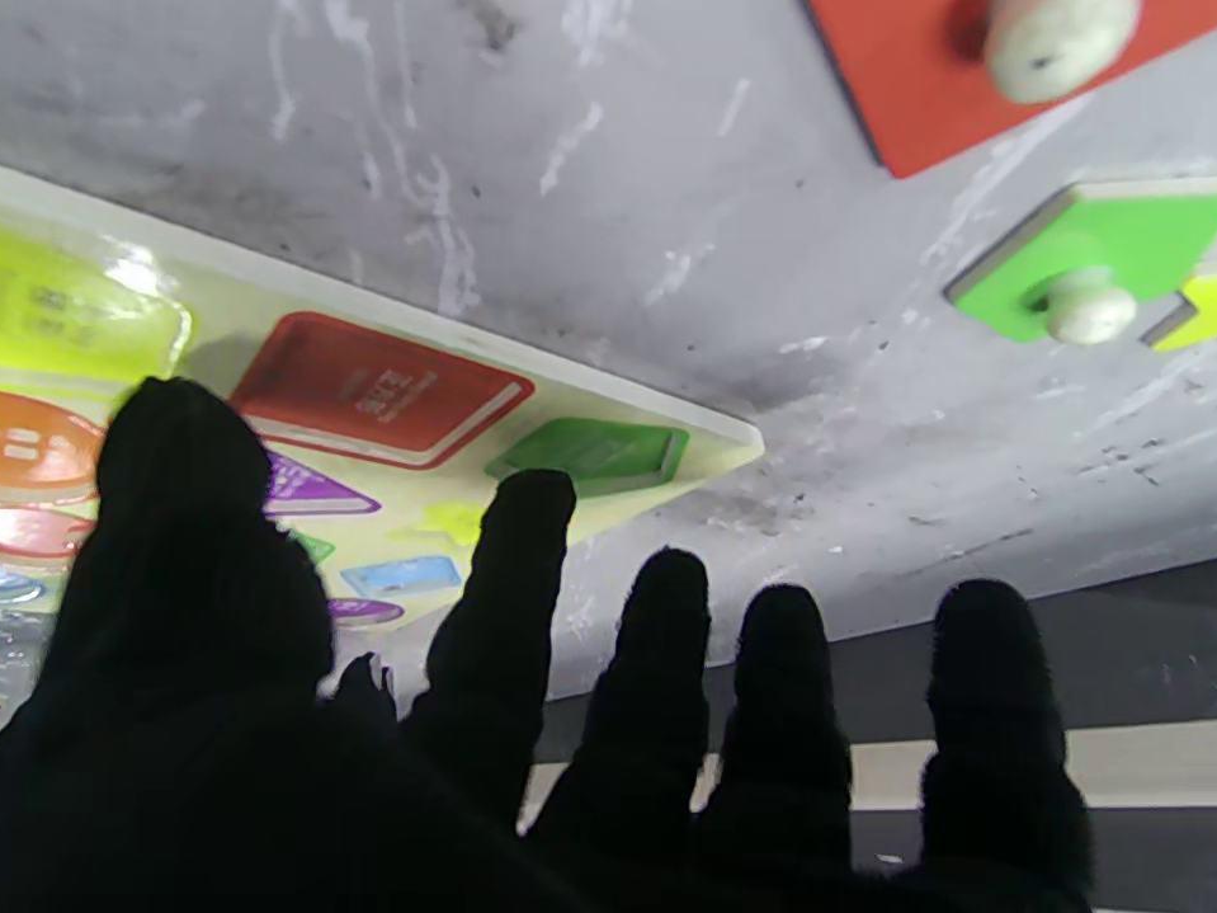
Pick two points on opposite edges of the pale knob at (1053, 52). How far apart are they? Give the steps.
Physical size: about 1.4 cm
Edge pixels: (985, 52), (1123, 52)
Size in pixels = 1123 - 985 = 138 px
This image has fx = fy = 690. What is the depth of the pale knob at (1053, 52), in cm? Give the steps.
Distance from the camera = focal length * physical size / size in pixels = 690 * 1.4 / 138 = 7.0 cm
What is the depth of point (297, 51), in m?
0.079
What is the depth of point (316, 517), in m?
0.182
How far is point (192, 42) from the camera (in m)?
0.077
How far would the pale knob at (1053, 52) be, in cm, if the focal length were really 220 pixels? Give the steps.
Distance from the camera = focal length * physical size / size in pixels = 220 * 1.4 / 138 = 2.2 cm
